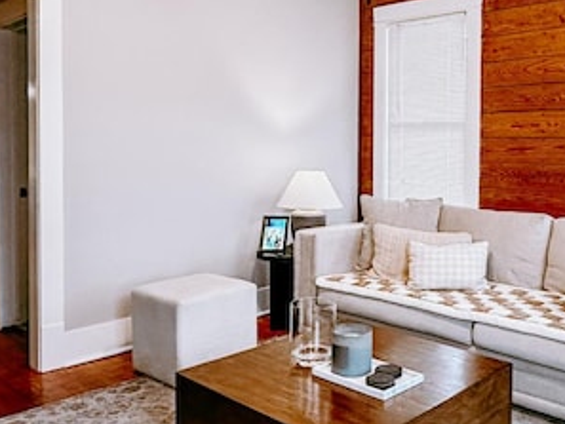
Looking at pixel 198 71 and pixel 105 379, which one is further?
pixel 198 71

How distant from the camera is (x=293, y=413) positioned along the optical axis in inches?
81.0

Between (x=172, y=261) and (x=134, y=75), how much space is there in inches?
47.7

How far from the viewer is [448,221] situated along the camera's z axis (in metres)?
3.86

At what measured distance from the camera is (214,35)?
428cm

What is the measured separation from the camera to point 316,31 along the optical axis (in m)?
4.83

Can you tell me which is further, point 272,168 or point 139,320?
point 272,168

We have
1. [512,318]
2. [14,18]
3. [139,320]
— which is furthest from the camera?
[14,18]

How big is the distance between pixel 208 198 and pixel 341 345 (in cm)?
229

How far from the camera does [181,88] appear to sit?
417cm

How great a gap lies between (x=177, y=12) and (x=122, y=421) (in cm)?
247

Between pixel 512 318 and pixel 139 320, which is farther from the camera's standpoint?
pixel 139 320

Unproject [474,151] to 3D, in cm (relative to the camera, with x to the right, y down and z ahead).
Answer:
(142, -45, 431)

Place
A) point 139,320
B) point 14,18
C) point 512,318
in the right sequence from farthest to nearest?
point 14,18 > point 139,320 > point 512,318

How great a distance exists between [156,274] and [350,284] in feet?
4.29

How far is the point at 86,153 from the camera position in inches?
151

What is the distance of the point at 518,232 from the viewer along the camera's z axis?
11.4ft

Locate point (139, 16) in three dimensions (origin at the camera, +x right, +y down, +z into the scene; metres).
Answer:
(-0.85, -1.22, 3.95)

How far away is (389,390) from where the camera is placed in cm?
214

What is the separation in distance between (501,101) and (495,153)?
372 mm

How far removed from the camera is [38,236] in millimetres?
3734

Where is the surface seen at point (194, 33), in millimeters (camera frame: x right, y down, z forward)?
(-555, -1198, 4185)

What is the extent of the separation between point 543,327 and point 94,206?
2640mm
